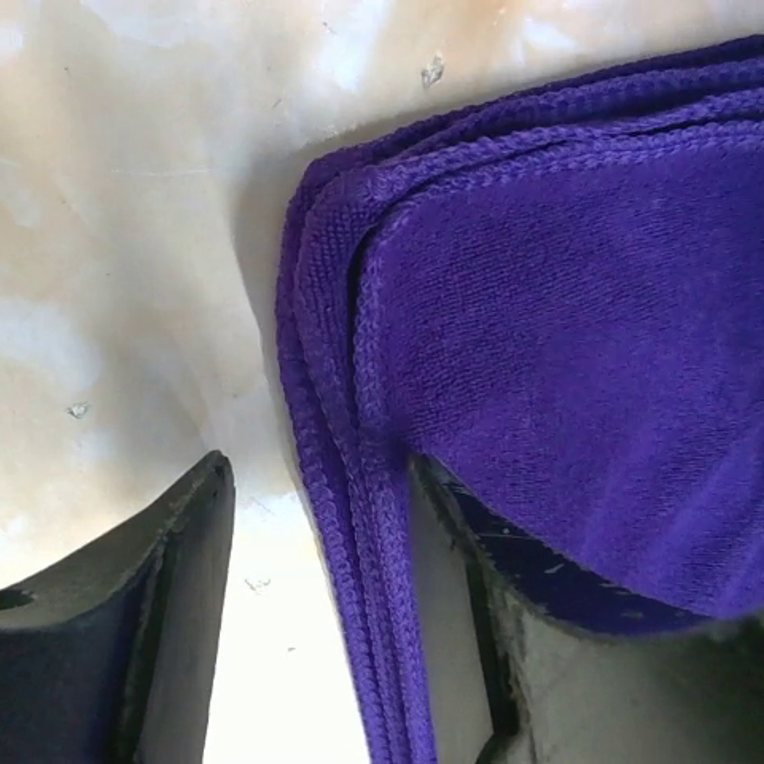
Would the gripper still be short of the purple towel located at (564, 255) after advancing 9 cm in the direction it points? no
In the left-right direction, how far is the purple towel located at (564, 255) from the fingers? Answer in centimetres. right: 5.6 cm
